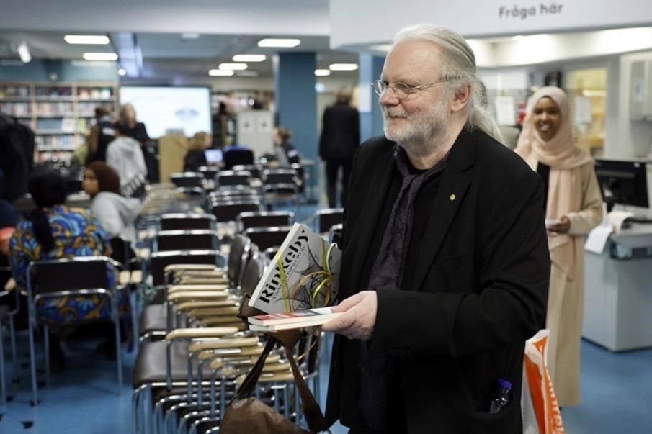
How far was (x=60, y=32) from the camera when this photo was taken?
8.09 meters

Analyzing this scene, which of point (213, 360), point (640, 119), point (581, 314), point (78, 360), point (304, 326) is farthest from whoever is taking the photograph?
point (640, 119)

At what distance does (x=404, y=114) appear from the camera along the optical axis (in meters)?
1.53

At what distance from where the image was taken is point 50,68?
14.9 meters

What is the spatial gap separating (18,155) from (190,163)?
4.23m

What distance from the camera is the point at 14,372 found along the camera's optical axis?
4606 millimetres

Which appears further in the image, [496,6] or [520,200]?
[496,6]

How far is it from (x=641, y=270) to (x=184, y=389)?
10.5ft

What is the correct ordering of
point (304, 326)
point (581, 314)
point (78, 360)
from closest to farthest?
point (304, 326) < point (581, 314) < point (78, 360)

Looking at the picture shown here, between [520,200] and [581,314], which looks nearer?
[520,200]

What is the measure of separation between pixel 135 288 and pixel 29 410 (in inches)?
87.8

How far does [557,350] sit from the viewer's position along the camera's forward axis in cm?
371

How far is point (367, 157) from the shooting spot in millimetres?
1740

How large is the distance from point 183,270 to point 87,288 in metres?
0.55

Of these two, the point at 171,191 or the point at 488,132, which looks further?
the point at 171,191

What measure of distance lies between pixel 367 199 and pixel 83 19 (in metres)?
6.87

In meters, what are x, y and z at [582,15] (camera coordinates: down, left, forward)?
(-1.04, -1.32, 3.78)

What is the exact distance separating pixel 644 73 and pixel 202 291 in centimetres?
614

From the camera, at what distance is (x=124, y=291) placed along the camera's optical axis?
15.3 feet

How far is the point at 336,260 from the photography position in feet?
5.69

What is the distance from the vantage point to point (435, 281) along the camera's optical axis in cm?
148

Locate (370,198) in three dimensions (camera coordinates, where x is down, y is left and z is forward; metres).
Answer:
(-0.04, -0.10, 1.66)

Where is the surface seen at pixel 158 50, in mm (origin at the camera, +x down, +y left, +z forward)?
(-3219, 3220, 14090)
